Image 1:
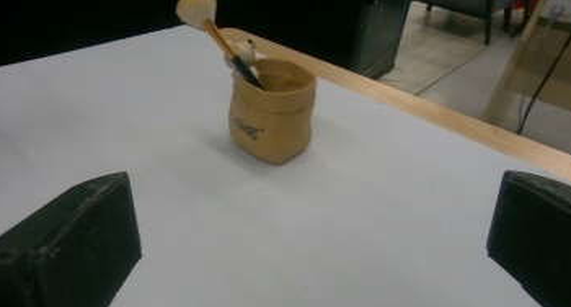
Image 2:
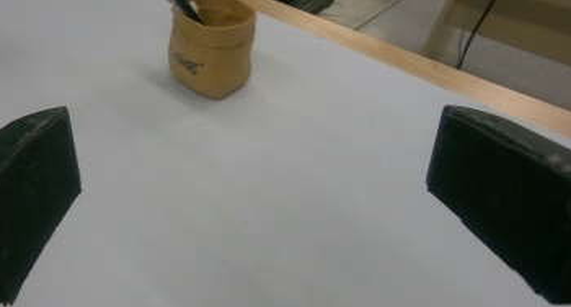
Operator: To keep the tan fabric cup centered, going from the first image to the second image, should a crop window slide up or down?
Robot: up
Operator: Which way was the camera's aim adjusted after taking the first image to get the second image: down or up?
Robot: down
